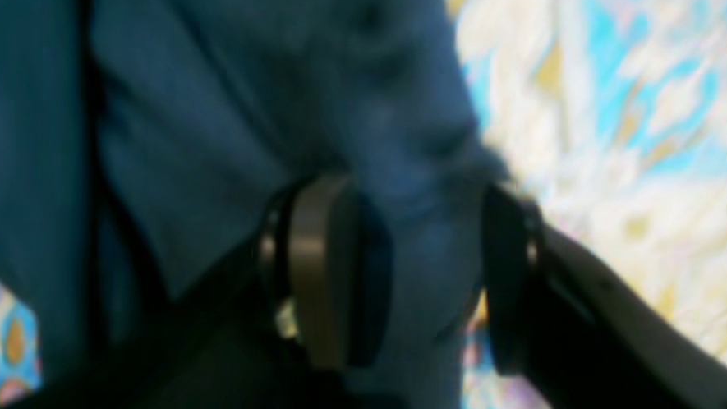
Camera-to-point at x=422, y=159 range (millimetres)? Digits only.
141
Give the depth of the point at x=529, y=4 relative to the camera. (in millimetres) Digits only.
161
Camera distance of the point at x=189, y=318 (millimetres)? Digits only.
75
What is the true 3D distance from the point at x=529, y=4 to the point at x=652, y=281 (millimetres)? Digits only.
105
